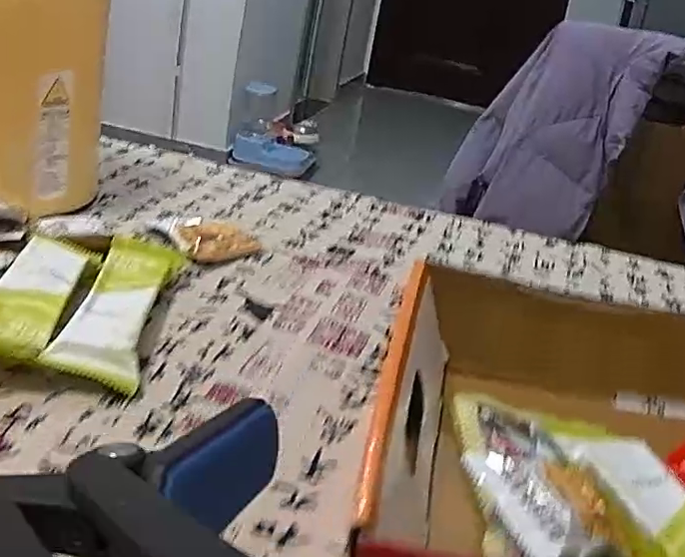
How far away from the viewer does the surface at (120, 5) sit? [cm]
275.3 cm.

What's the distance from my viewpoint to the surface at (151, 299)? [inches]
17.5 in.

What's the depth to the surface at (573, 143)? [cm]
114.5 cm.

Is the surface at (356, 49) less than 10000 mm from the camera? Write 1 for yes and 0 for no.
1

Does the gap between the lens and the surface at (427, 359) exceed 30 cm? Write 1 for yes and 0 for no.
1

